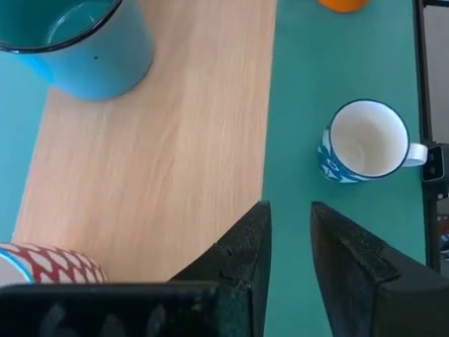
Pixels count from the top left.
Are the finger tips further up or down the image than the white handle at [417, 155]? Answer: In the image, the finger tips appear further down.
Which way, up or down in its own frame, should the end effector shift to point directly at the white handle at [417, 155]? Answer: It's down in the gripper's frame.
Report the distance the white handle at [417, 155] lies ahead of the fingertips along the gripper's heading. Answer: About 224 mm, forward only.
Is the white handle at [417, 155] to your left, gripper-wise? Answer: no
